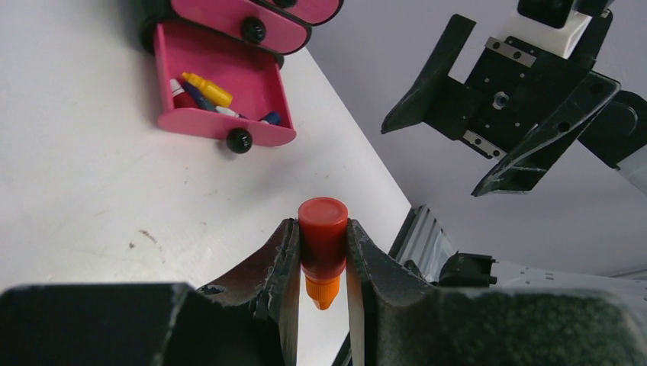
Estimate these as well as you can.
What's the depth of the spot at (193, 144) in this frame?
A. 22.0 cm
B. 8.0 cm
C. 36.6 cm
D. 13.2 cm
C. 36.6 cm
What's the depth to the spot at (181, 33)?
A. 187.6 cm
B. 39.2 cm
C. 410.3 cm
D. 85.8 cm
B. 39.2 cm
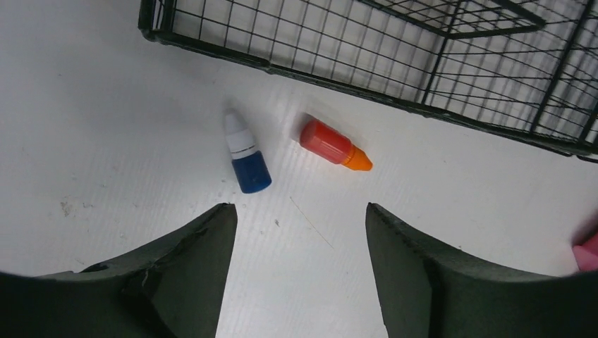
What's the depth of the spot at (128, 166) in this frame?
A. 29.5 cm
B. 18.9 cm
B. 18.9 cm
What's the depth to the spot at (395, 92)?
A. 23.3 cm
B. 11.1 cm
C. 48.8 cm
A. 23.3 cm
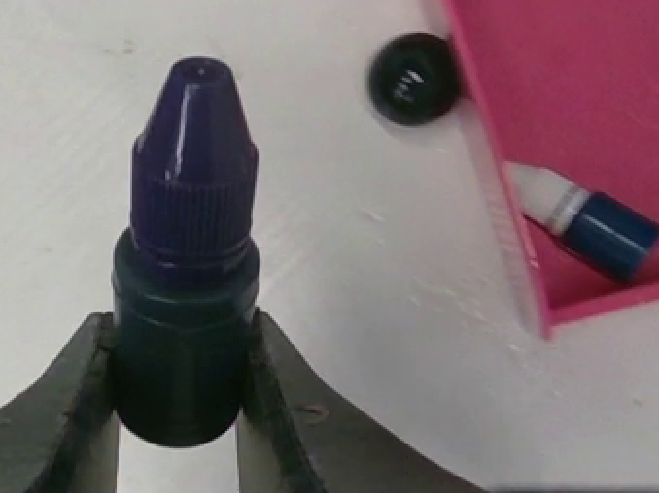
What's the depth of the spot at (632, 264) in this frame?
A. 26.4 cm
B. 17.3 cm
A. 26.4 cm
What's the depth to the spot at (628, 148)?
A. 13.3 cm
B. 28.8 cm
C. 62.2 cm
B. 28.8 cm
